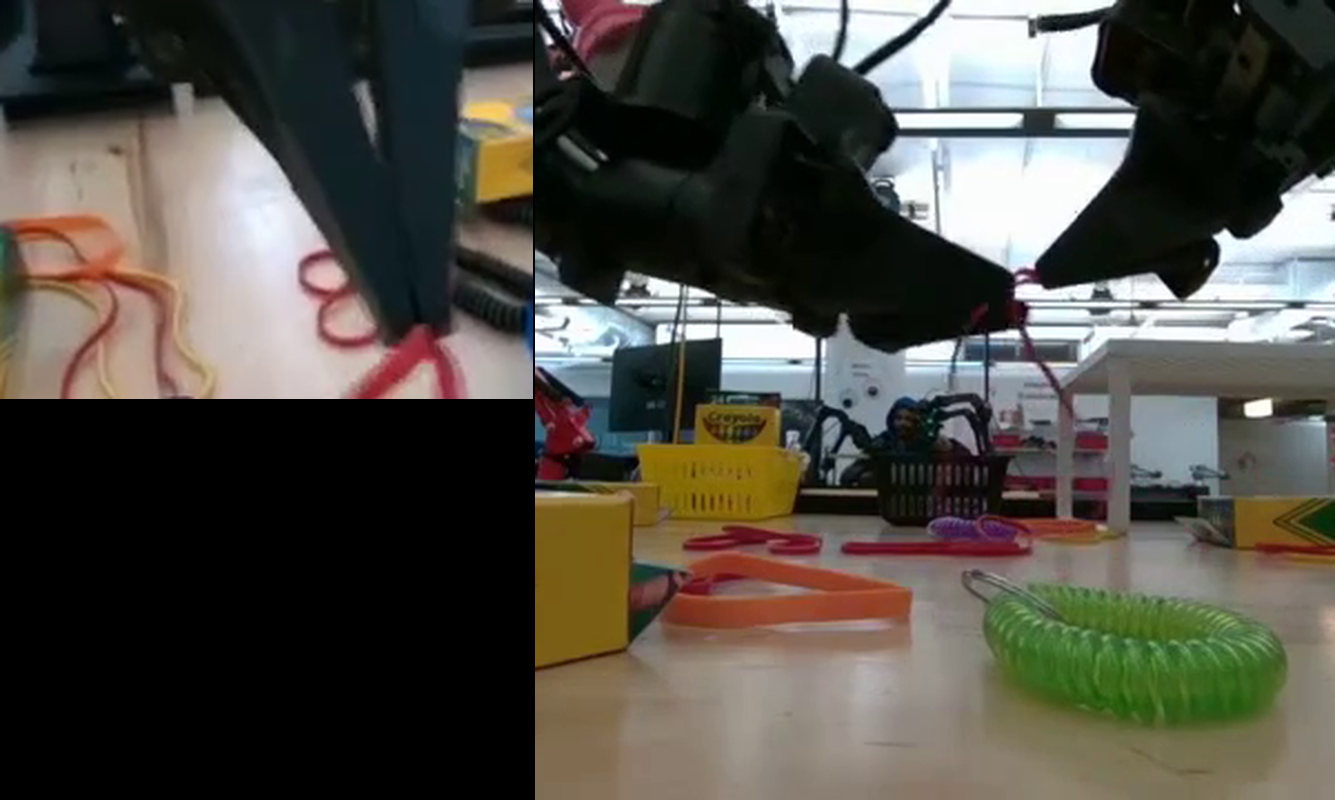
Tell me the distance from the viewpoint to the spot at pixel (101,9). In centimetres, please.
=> 49 centimetres
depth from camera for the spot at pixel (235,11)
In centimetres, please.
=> 12 centimetres
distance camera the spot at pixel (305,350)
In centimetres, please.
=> 29 centimetres
